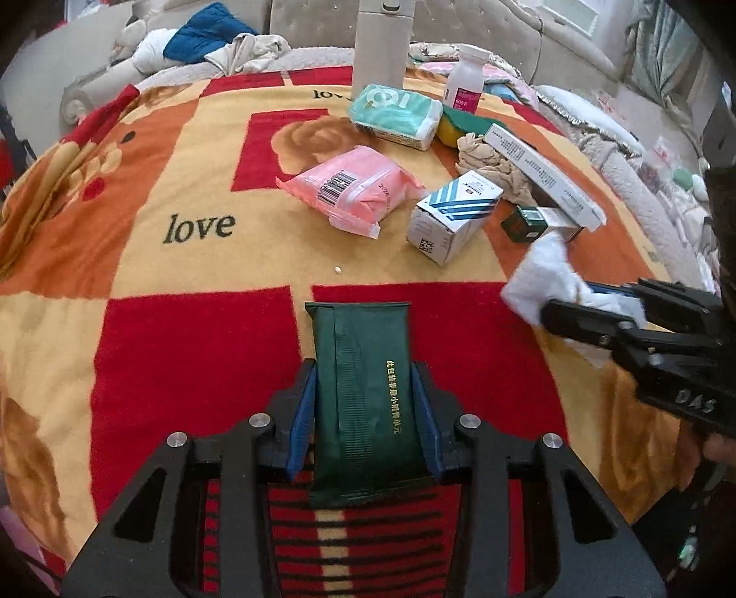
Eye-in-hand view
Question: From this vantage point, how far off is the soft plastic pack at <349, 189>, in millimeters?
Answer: 151 mm

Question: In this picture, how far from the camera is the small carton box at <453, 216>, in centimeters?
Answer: 14.5 cm

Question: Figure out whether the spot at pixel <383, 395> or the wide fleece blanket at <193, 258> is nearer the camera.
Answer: the spot at pixel <383, 395>

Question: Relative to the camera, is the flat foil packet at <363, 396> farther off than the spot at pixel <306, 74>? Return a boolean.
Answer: false

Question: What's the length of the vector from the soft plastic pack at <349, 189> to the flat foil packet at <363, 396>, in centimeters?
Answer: 11.0 cm

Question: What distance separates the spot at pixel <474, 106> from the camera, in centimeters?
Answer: 29.2 cm

